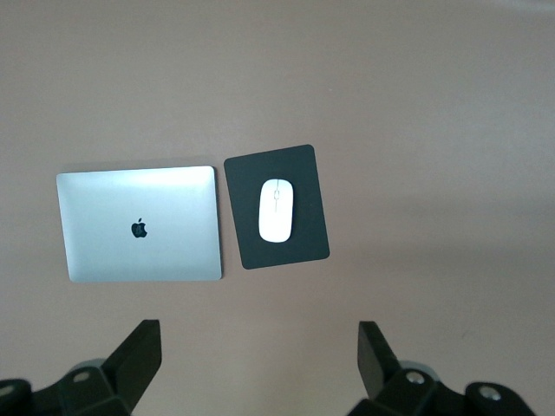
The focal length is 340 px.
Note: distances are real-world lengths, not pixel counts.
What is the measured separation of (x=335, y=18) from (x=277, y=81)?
0.14 m

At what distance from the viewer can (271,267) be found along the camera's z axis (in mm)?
625

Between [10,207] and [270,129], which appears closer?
[270,129]

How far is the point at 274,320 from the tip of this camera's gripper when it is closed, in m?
0.49

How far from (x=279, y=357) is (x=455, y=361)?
0.33 metres

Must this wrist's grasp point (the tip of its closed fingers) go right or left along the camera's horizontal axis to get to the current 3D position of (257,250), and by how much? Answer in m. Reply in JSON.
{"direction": "left", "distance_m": 0.031}

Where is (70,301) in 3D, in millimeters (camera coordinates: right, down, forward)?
(-416, 178, 661)

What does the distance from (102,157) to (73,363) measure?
0.42 metres

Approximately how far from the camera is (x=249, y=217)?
2.020 feet

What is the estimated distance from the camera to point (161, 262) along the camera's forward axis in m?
0.63

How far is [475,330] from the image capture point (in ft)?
2.02

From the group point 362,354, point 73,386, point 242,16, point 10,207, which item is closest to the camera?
point 73,386

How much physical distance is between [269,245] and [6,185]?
51.9cm

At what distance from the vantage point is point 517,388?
62.3 centimetres

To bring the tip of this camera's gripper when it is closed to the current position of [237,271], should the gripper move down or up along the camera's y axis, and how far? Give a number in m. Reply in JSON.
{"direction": "down", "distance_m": 0.050}

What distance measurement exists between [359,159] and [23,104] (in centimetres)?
62.5

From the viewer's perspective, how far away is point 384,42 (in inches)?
22.19

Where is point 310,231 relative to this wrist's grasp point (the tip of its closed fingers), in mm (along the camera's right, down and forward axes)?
(64, -26, 447)

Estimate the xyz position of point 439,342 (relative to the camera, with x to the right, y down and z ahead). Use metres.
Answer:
(0.297, 0.245, 0.622)

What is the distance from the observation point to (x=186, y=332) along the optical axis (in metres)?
0.65

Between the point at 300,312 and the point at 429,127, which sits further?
the point at 300,312

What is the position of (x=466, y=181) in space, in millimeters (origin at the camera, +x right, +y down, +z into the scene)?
(324, -53, 583)

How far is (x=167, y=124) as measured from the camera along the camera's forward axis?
605 millimetres

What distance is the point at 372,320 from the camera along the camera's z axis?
62.5 cm

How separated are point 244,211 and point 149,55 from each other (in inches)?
12.75

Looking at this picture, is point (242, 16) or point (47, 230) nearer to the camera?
point (242, 16)

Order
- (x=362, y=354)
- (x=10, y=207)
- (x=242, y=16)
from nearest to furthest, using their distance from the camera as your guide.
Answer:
(x=362, y=354) → (x=242, y=16) → (x=10, y=207)
